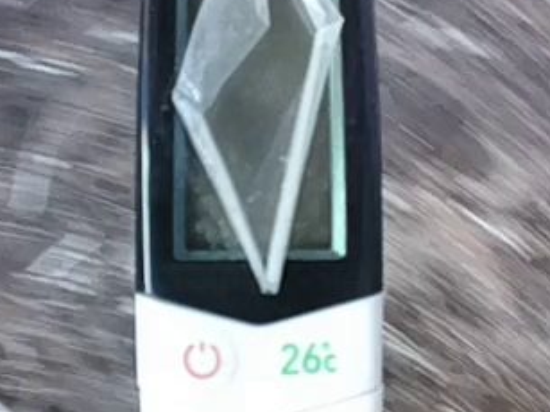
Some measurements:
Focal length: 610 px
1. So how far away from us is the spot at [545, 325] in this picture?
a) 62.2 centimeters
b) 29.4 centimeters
b
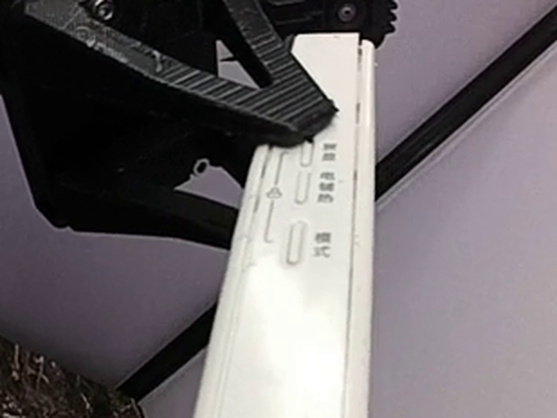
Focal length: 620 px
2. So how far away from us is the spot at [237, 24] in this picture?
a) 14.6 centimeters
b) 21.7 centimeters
a
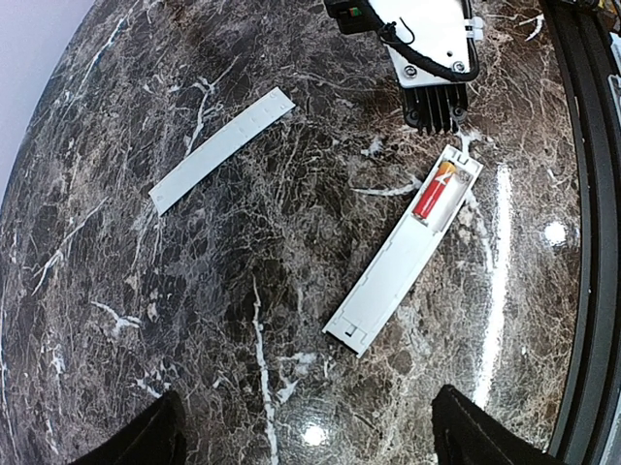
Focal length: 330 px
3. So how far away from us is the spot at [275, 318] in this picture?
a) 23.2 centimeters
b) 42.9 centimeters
a
